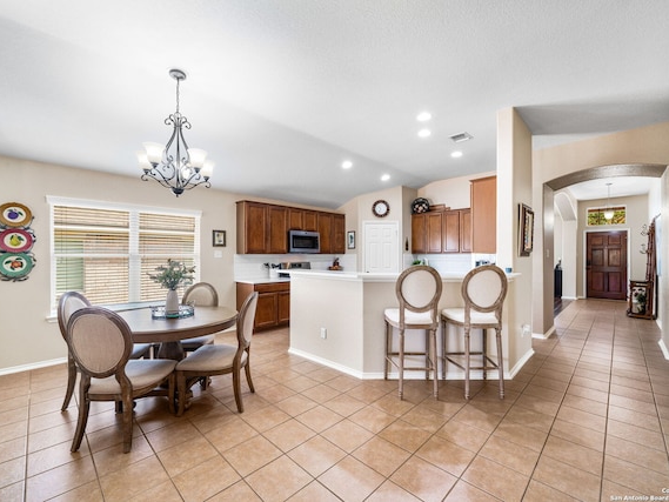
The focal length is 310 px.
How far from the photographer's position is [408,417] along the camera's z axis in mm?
2391

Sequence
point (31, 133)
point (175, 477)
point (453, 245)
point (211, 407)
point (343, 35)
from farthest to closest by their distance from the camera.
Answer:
point (453, 245), point (31, 133), point (211, 407), point (343, 35), point (175, 477)

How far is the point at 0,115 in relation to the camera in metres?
2.77

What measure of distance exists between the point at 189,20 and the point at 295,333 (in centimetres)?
321

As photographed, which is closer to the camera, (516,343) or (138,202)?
(516,343)

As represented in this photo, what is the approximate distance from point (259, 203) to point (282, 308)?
1.86 m

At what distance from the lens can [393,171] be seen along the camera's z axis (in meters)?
5.36

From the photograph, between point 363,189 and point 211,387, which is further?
point 363,189

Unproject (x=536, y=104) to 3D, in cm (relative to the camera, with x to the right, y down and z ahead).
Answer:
(199, -144, 306)

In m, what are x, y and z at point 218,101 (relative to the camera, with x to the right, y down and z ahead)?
(-1.10, -1.41, 2.94)

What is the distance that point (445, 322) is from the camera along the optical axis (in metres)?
3.06

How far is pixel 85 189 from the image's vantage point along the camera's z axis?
3902 mm

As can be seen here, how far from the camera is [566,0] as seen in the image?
5.94 ft

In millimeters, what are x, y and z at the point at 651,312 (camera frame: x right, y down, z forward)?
(6018, 1164, 5904)

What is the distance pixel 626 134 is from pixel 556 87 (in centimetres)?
198

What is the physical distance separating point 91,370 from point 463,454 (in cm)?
245

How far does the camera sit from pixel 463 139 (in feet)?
13.0

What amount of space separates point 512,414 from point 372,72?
2.92 meters

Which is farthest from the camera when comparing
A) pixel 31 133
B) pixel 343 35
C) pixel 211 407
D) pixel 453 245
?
pixel 453 245

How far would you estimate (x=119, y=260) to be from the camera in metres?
4.24

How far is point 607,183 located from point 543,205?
11.5 feet

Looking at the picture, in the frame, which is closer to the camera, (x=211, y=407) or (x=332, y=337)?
(x=211, y=407)

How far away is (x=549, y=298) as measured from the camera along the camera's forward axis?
4766 mm
